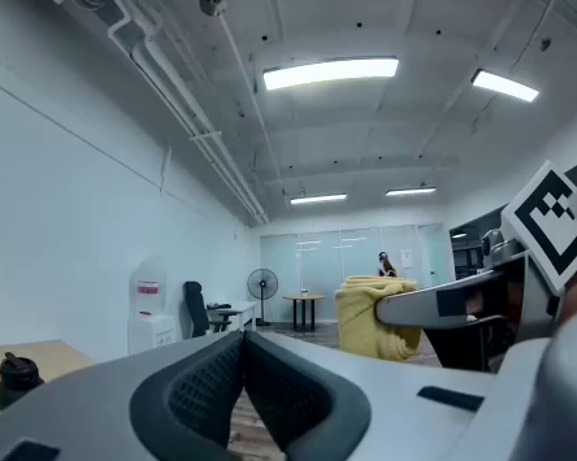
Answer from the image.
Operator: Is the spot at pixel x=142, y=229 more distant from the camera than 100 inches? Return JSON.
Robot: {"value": false}
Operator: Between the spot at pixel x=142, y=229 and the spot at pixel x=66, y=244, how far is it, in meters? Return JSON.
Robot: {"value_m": 0.801}
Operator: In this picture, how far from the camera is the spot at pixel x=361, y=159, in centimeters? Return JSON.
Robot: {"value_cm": 431.4}
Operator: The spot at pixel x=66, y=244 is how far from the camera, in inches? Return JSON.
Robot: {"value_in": 32.8}
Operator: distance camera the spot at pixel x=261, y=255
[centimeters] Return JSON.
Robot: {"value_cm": 522.2}
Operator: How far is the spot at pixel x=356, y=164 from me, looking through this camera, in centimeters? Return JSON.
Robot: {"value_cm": 447.7}
